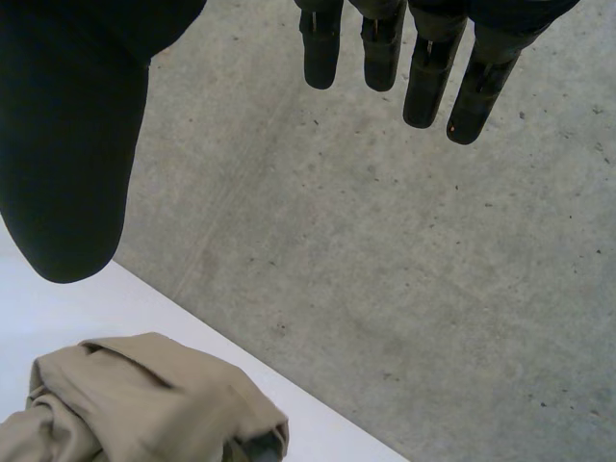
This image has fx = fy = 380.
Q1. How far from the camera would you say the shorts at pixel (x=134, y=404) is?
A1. 11.3 in

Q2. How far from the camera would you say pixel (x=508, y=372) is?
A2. 24.6 in

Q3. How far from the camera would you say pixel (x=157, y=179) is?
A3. 28.8 in

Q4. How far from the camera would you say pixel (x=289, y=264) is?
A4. 27.1 in

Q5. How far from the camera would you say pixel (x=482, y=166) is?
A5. 24.5 in

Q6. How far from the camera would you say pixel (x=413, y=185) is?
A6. 25.4 in

